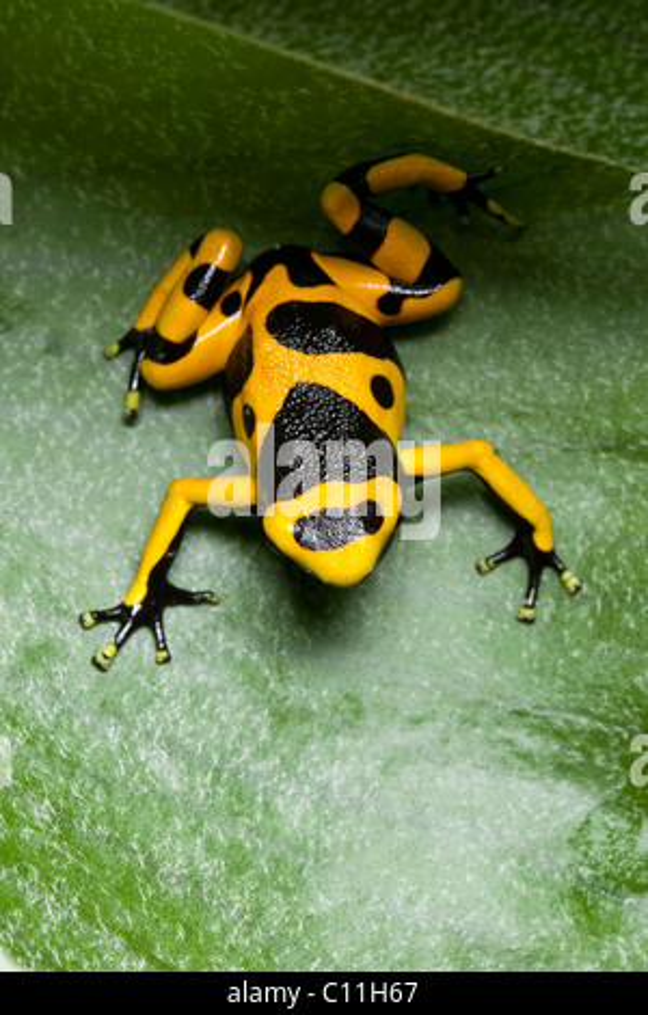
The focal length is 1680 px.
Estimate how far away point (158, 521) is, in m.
0.124
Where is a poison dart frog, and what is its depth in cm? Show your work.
Pixel: (314, 391)
Edges: (167, 659), (387, 158)
Size in the image = √((387 - 167)² + (659 - 158)²) = 547 px
Physical size ≈ 4.1 cm
Depth = focal length × physical size / size in the image = 1680 × 4.1 / 547 = 12.6 cm
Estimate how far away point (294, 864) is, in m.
0.117
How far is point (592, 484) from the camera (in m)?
0.120
